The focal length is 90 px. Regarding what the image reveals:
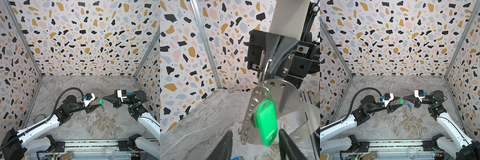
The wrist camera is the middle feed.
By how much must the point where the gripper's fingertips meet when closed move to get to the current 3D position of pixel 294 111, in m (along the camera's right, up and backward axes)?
(0.036, 0.027, 0.014)

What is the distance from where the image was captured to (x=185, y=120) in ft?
1.951

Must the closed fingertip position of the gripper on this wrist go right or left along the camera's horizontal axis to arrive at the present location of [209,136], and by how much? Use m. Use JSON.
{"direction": "left", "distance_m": 0.162}

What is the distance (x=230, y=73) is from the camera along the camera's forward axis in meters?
0.819

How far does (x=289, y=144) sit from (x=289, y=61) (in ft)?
0.309

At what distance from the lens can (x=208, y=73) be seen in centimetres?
82.4

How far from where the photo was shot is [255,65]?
160 mm

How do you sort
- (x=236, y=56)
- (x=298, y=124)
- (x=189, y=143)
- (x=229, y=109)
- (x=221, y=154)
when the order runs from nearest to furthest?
(x=221, y=154)
(x=298, y=124)
(x=189, y=143)
(x=229, y=109)
(x=236, y=56)

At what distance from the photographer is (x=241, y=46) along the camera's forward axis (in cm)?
67.7

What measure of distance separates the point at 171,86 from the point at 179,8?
1.452 feet

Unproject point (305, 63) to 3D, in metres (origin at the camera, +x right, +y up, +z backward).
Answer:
(0.097, 0.023, -0.118)

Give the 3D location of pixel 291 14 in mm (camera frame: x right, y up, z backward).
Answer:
(69, 82, -114)

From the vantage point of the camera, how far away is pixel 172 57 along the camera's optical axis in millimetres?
599

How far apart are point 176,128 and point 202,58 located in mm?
462

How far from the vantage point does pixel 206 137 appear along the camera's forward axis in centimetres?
46.3

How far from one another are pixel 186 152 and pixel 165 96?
311 millimetres

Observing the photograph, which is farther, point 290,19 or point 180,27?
point 180,27

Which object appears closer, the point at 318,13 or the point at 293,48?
the point at 293,48

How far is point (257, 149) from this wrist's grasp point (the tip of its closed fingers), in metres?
0.349

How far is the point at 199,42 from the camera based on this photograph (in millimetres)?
746

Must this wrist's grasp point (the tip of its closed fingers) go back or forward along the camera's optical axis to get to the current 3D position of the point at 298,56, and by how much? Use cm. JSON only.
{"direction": "forward", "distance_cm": 3.6}

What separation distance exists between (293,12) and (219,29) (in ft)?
2.215

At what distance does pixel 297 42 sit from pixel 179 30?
717 mm

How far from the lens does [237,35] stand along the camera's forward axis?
0.656m

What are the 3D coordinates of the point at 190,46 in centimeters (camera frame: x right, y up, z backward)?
(-32.7, 21.5, -69.0)

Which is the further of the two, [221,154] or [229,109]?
[229,109]

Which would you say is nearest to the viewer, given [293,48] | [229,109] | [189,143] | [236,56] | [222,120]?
[293,48]
